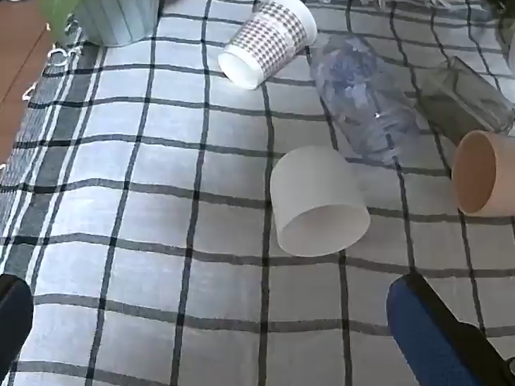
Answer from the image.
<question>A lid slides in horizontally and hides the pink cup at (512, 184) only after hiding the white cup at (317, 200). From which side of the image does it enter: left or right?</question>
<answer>left</answer>
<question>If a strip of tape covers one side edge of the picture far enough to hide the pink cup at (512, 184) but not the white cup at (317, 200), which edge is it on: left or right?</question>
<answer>right</answer>
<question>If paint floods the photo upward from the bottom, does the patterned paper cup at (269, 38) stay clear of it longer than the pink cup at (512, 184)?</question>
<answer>yes</answer>
